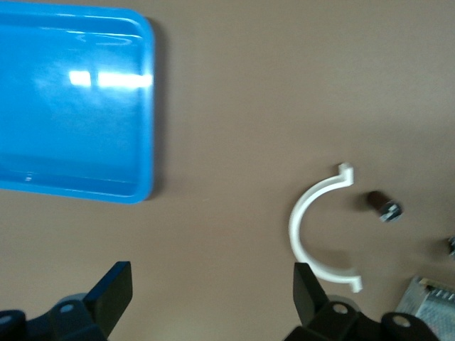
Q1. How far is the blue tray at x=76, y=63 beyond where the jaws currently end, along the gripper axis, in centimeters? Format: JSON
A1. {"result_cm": 25.0}

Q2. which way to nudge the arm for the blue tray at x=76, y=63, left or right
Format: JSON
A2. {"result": "left"}

